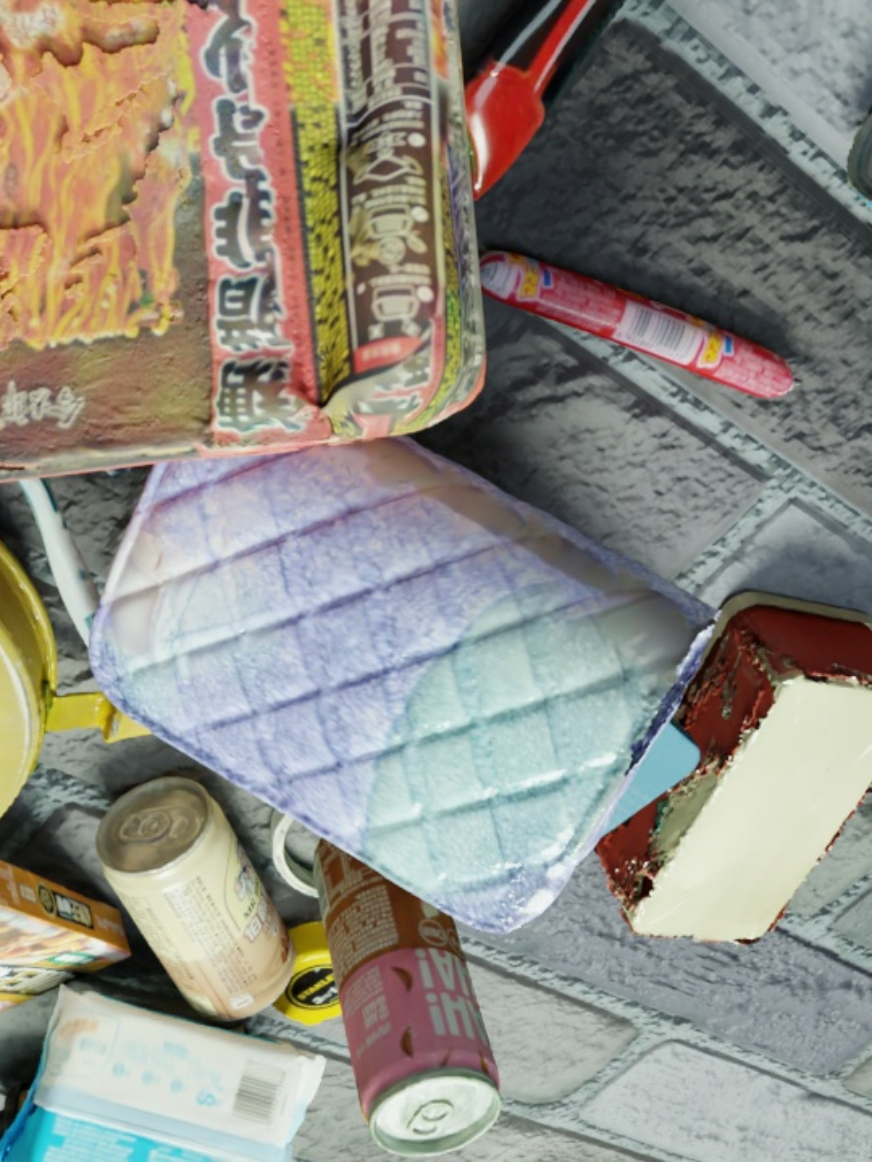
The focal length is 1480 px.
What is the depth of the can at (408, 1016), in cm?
64.2
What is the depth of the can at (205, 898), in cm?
68.1
